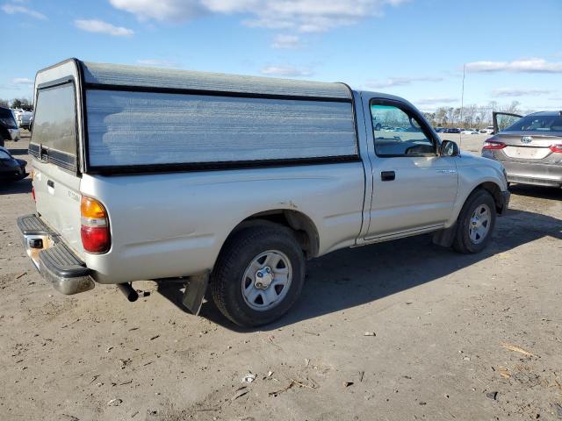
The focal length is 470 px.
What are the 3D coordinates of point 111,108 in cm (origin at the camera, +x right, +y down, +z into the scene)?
(-110, -66, 304)

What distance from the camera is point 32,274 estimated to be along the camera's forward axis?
15.7 ft

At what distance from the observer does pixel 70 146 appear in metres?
3.23

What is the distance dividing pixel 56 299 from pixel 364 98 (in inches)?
135

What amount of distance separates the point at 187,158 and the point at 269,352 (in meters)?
1.53

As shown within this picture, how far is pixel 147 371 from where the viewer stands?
317cm

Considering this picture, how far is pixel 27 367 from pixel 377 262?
3.72 meters

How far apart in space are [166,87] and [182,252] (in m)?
1.16

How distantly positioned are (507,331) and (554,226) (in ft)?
14.2

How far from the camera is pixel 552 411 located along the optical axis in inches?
110

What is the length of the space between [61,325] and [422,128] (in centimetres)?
402

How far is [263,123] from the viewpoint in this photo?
3.75 metres

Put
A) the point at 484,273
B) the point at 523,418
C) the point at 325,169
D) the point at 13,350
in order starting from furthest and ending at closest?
the point at 484,273 → the point at 325,169 → the point at 13,350 → the point at 523,418

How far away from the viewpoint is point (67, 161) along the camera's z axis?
3262mm

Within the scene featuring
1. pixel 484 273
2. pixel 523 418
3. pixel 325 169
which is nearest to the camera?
pixel 523 418

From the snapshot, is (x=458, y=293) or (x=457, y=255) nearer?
(x=458, y=293)

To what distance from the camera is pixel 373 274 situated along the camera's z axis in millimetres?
5125

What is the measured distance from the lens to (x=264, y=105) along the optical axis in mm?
3771

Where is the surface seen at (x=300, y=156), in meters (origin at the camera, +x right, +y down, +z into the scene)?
(0.17, -0.46, 3.96)

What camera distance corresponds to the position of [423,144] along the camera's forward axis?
5.10m

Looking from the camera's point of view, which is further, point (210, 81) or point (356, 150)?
point (356, 150)

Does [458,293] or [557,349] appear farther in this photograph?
[458,293]

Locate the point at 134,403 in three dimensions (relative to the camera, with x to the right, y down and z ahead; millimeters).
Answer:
(-880, 1165, 2818)
